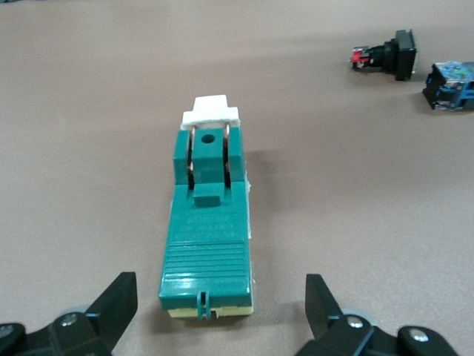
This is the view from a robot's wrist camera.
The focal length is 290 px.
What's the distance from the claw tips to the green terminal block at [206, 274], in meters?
That's about 0.032 m.
